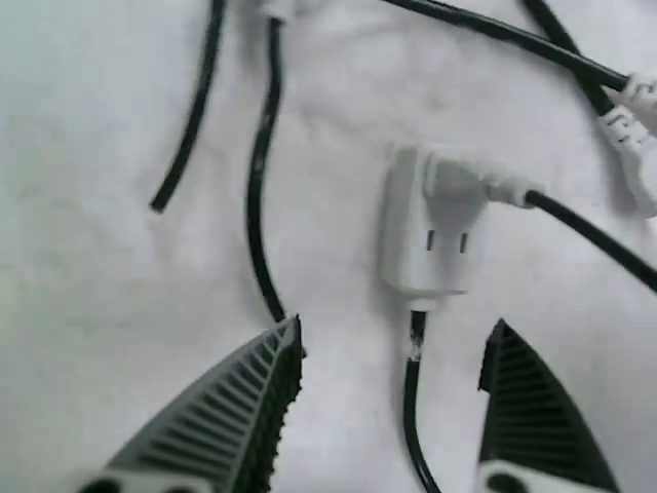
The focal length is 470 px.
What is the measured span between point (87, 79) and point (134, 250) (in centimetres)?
6.1

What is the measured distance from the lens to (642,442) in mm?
172

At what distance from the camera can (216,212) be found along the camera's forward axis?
167 mm

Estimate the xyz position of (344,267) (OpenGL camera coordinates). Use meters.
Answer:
(0.009, -0.010, -0.167)

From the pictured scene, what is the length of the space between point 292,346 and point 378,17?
0.348 feet

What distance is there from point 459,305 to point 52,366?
0.517 feet

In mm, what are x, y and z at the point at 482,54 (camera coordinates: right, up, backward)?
(52, 59, -149)

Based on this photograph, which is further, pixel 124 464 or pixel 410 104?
pixel 410 104

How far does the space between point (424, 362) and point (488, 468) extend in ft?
0.315

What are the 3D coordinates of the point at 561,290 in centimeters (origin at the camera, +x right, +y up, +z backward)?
(8.4, -1.7, -16.3)

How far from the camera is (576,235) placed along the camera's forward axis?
15.9 cm

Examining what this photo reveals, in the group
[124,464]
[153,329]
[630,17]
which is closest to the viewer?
[124,464]

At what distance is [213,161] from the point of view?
0.164m

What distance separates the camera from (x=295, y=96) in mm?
157

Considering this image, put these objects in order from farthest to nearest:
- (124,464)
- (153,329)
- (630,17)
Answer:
(153,329)
(630,17)
(124,464)

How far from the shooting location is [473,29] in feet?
0.484

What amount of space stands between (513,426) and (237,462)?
0.165 feet

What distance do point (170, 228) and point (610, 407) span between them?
6.78 inches

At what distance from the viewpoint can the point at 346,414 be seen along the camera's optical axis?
0.178 meters

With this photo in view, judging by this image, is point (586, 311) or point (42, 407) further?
point (42, 407)

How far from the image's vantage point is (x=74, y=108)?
165 mm

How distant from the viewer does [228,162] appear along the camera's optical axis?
0.163 meters

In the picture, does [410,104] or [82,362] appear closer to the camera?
[410,104]
